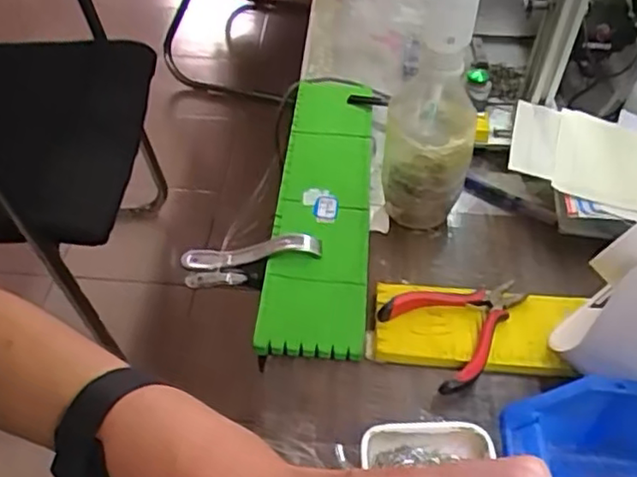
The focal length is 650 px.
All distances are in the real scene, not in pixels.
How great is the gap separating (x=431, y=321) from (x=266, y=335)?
12.6 cm

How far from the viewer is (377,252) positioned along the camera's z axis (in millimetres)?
563

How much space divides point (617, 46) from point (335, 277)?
0.389 meters

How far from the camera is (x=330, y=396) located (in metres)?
0.462

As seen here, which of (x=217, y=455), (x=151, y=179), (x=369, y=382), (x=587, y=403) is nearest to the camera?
(x=217, y=455)

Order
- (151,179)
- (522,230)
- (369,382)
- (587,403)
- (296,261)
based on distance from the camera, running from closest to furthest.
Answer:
(587,403) → (369,382) → (296,261) → (522,230) → (151,179)

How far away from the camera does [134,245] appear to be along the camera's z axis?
1.619m

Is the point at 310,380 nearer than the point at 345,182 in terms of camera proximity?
Yes

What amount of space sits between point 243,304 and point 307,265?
3.024 ft

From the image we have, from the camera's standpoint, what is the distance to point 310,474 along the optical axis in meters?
0.269

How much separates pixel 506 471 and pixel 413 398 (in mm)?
241

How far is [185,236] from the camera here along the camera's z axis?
1.717 meters

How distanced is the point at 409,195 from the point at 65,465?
0.346 meters

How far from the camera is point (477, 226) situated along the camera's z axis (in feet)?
1.951

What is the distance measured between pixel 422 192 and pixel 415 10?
48.2 centimetres

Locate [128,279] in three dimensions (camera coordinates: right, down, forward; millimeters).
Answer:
(-441, 95, 1510)

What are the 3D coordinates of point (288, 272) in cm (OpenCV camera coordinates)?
(-2.5, 2.8, 53.2)

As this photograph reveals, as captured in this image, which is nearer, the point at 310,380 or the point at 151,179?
the point at 310,380

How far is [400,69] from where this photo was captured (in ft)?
2.681

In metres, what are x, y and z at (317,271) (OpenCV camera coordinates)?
(-0.001, 0.027, 0.535)

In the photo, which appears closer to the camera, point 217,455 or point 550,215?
point 217,455

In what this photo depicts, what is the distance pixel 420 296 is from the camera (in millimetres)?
498

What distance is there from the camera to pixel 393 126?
0.551m
